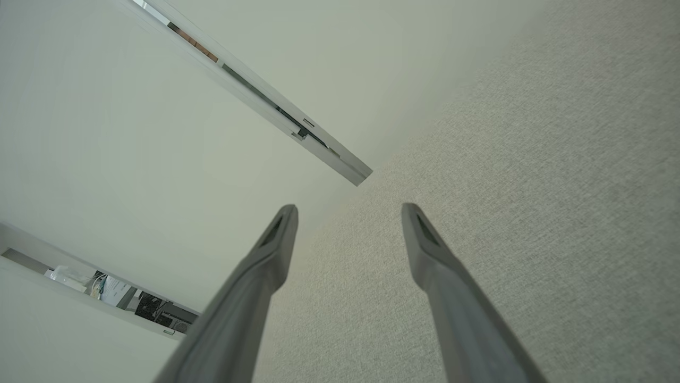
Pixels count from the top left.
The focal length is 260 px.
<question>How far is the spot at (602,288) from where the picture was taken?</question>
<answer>5.6 inches</answer>
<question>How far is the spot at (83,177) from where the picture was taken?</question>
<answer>32.1 inches</answer>
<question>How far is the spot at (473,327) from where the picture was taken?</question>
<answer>2.4 inches</answer>
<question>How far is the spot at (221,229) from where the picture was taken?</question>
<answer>36.4 inches</answer>
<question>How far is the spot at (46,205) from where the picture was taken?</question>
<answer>34.3 inches</answer>
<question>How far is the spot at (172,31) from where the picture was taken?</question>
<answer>24.1 inches</answer>
